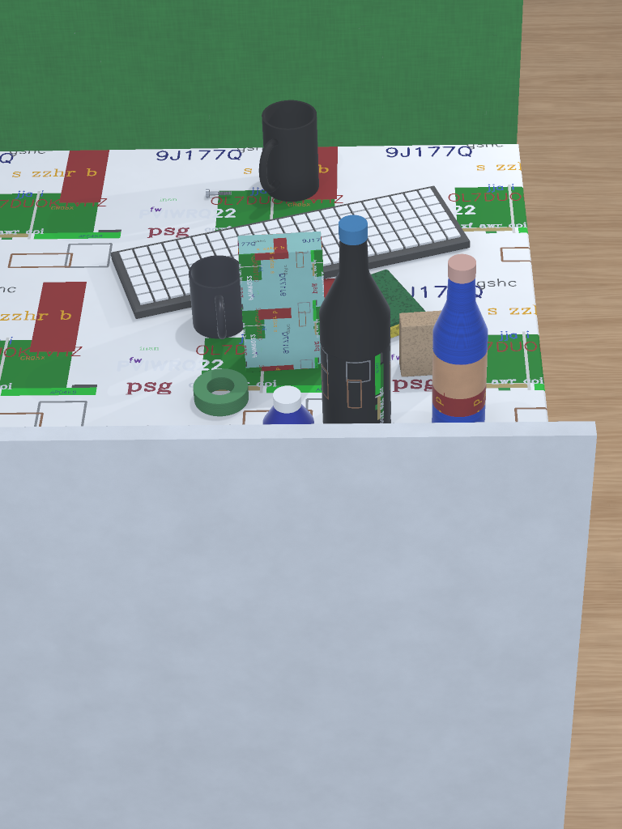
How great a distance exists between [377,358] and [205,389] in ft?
0.841

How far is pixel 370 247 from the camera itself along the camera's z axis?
8.201 ft

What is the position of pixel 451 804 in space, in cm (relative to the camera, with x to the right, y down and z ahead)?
(15.6, 43.3, 221.5)

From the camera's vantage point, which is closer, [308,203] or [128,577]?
[128,577]

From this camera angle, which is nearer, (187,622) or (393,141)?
(187,622)

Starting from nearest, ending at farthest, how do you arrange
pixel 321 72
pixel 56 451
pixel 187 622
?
pixel 56 451 → pixel 187 622 → pixel 321 72

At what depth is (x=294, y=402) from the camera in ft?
6.919

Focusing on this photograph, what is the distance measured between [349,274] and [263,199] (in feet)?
1.855

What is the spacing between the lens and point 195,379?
2341mm

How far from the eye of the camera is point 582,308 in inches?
140.58

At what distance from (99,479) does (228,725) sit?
374 mm

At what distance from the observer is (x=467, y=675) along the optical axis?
2075 millimetres

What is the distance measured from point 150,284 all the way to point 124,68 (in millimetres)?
484

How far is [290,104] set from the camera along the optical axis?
259.1 centimetres

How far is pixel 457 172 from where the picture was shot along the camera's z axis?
2650 millimetres

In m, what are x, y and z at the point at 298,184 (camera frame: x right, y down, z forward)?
(-0.016, -0.299, 2.593)

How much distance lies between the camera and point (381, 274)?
8.018ft
